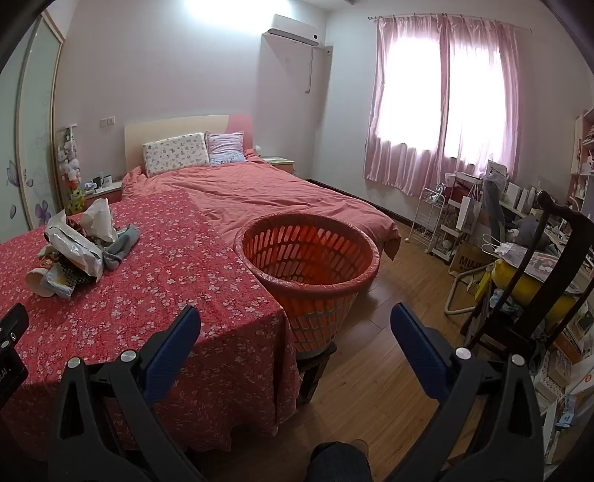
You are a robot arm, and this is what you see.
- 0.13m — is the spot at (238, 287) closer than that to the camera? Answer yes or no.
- No
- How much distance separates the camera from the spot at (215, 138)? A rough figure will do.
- 2.1m.
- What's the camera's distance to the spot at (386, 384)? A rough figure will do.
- Estimated at 0.8m.
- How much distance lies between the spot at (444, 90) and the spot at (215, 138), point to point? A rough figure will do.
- I get 2.4m.
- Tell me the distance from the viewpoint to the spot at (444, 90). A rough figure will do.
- Roughly 1.5m.
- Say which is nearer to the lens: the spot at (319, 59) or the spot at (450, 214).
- The spot at (450, 214) is the nearer one.
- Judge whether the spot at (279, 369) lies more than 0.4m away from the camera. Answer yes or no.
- No
